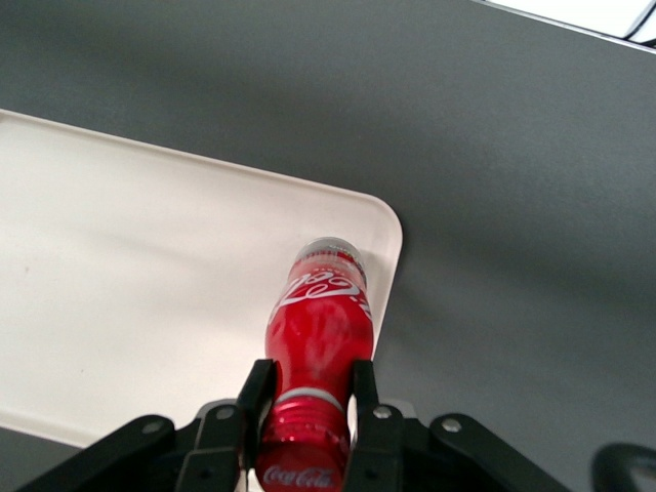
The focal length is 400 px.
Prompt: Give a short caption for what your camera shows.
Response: Gripper holding a bottle over a tray

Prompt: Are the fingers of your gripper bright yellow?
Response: No, they're black.

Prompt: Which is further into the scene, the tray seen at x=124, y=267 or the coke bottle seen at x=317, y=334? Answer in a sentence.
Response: It's the tray.

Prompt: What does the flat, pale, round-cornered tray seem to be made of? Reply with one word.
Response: Plastic

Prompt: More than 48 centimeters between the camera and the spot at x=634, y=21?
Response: nope

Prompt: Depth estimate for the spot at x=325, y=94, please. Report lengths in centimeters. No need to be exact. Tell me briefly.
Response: 33 centimeters.

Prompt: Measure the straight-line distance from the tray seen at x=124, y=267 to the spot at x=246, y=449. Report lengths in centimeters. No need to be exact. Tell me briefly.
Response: Just about 28 centimeters.

